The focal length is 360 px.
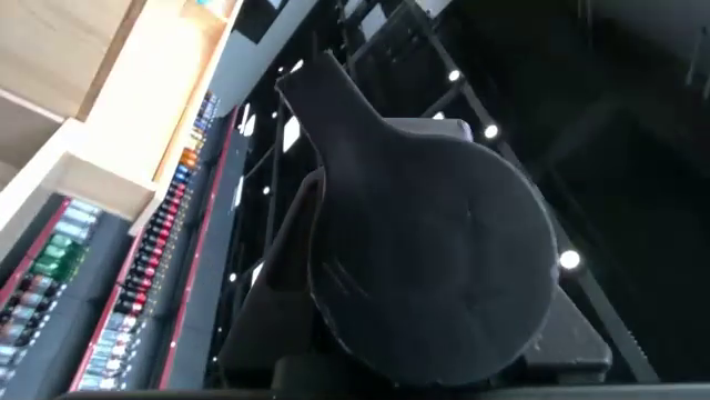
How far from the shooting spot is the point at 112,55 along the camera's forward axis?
0.572m

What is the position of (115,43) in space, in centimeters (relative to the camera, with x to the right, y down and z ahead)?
(-37.6, -24.1, 56.1)

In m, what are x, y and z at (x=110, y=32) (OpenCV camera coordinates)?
(-0.377, -0.253, 0.550)

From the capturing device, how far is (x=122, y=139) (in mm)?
843

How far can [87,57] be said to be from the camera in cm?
56.8

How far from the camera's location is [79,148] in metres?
0.673

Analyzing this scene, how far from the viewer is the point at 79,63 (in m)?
0.574

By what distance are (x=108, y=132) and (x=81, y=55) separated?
1.014ft

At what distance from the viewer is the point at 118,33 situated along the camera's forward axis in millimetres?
552

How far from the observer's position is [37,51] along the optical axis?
0.555 meters

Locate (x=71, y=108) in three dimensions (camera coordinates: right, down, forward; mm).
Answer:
(-491, -154, 617)

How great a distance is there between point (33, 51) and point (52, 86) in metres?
0.055

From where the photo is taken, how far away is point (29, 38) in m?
0.542

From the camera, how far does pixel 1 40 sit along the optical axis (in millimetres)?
539
